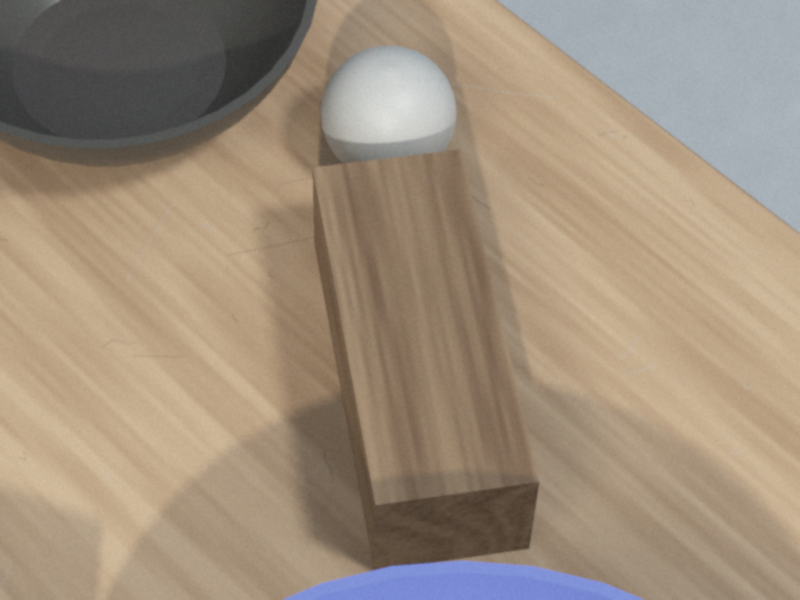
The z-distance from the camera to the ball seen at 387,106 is 60.8 cm.
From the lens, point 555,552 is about 57.1 cm away.
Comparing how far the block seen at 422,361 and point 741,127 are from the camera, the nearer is the block seen at 422,361.
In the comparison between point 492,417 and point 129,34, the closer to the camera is point 492,417.
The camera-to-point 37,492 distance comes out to 57.8 cm.
